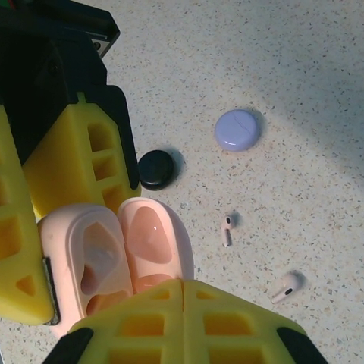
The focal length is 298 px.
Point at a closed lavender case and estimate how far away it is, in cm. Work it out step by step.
Position in the image: (239, 130)
Edges: (213, 130), (260, 130)
Apparent size = 260 - 213 = 47 px
Physical size ≈ 5.0 cm
Distance = focal length * physical size / apparent size = 298 * 5.0 / 47 = 31.7 cm
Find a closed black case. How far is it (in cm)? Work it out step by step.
Position in the image: (156, 169)
Edges: (154, 150), (159, 189)
Apparent size = sqrt((159 - 154)^2 + (189 - 150)^2) = 39 px
Physical size ≈ 4.7 cm
Distance = focal length * physical size / apparent size = 298 * 4.7 / 39 = 35.9 cm
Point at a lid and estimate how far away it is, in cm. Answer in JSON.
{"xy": [157, 241], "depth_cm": 9.2}
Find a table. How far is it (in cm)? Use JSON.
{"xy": [329, 76], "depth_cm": 33.1}
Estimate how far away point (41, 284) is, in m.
0.082
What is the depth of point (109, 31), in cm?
12.7
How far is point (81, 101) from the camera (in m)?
0.103
